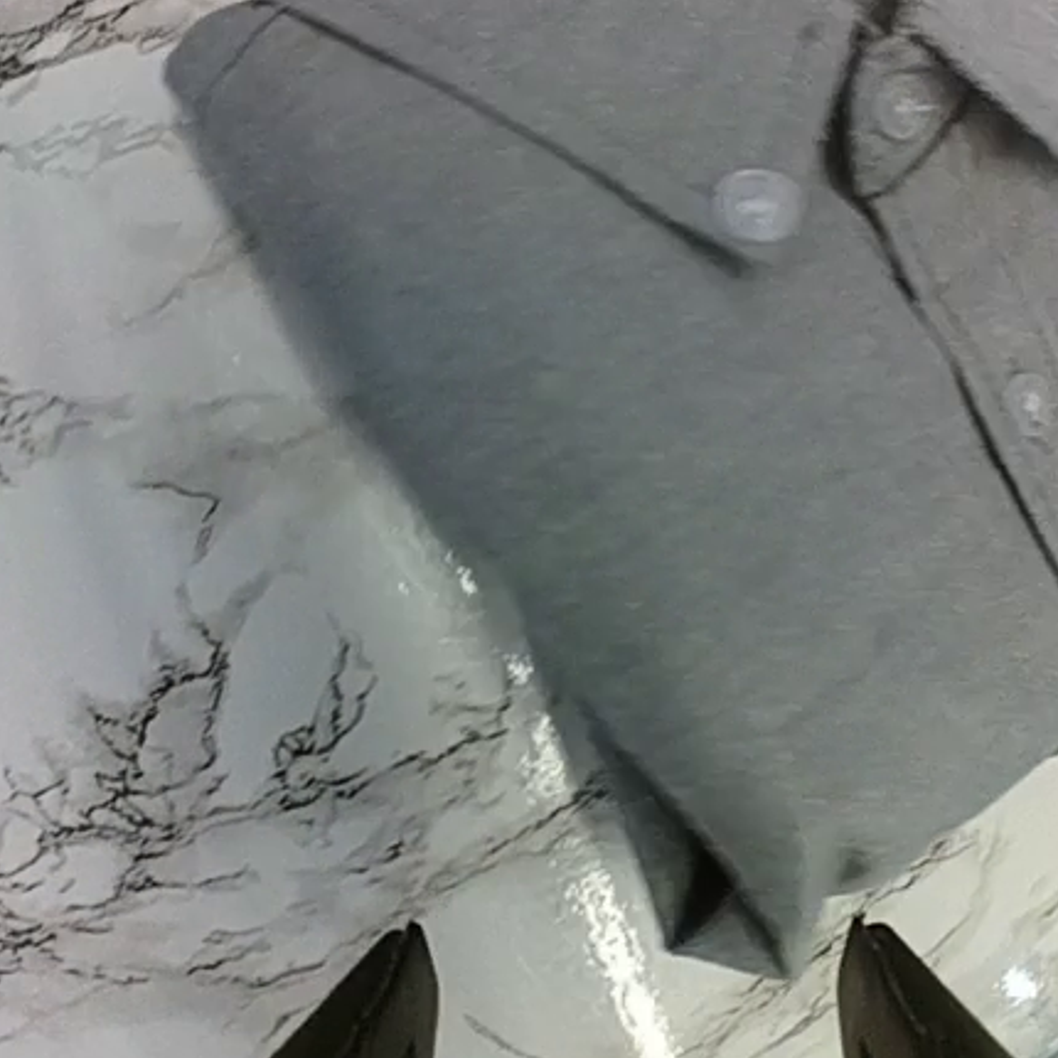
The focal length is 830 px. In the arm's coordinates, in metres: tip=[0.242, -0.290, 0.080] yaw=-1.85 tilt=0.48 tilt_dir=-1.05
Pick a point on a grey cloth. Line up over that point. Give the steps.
Grey cloth: at (803, 338)
Spot straight below the gripper: (518, 779)
Offset right in the image ≈ 0.032 m
Offset up in the image ≈ 0.079 m
Image right, in the arm's axes = (cos(yaw), sin(yaw)) = (cos(-1.85), sin(-1.85)) = (-0.276, -0.961)
Image up, in the arm's axes = (-sin(yaw), cos(yaw)) = (0.961, -0.276)
Move = offset right × image right + offset up × image up = 0.032 × (-0.276, -0.961) + 0.079 × (0.961, -0.276) = (0.067, -0.053) m
Target = tip + move = (0.242, -0.290) + (0.067, -0.053) = (0.309, -0.343) m
Length of the move = √(0.067² + (-0.053)²) = 0.085 m
Already lined up (within 0.02 m)? 0.085 ≥ 0.02, so no
